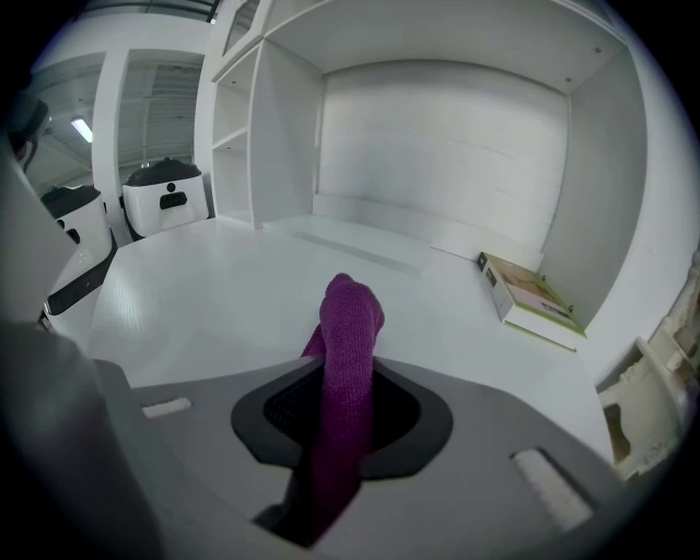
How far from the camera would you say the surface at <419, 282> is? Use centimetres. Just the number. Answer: 24.1
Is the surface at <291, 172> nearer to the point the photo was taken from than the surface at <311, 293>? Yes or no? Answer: No
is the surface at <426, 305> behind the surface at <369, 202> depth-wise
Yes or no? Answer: No
